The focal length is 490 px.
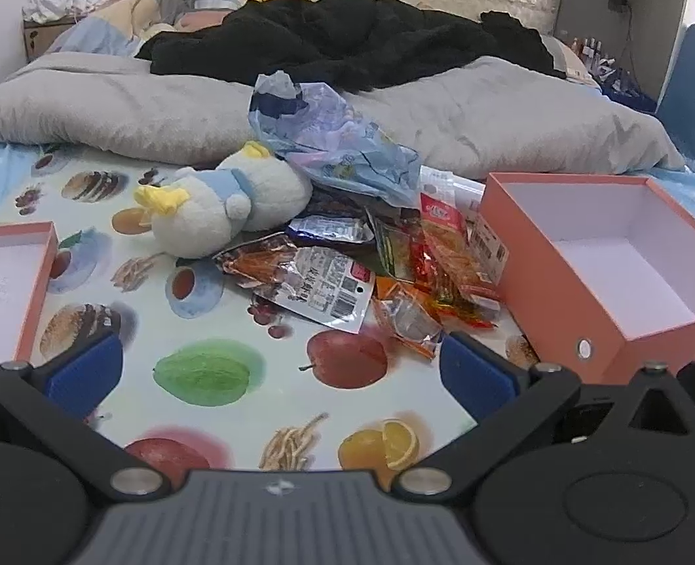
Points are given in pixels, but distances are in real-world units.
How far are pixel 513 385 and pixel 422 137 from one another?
2.513ft

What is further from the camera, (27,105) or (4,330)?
(27,105)

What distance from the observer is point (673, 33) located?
5.262 feet

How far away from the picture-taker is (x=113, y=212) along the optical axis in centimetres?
64.2

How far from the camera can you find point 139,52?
1075mm

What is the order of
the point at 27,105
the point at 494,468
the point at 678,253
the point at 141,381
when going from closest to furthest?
the point at 494,468 → the point at 141,381 → the point at 678,253 → the point at 27,105

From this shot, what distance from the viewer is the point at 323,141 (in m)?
0.650

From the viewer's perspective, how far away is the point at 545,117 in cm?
87.8

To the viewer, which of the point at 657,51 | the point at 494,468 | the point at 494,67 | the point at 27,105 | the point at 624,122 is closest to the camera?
the point at 494,468

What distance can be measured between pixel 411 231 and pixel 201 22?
1052 mm

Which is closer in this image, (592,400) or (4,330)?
(592,400)

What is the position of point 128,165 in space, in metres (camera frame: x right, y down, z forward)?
(-0.360, -0.189, 0.740)

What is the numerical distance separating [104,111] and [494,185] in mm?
639

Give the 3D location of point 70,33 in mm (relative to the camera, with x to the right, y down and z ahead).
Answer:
(-779, -699, 1104)

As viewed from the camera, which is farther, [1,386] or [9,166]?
[9,166]

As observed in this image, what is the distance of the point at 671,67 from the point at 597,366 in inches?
78.42

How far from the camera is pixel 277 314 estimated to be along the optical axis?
548 millimetres

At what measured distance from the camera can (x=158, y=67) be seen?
36.68 inches

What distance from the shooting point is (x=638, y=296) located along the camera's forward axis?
0.648 metres

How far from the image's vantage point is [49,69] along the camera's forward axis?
0.827 meters

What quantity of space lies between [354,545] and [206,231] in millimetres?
525

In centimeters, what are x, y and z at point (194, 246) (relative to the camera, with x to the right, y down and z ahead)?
(-17.7, -4.1, 55.3)

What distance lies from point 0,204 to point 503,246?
73.3 centimetres
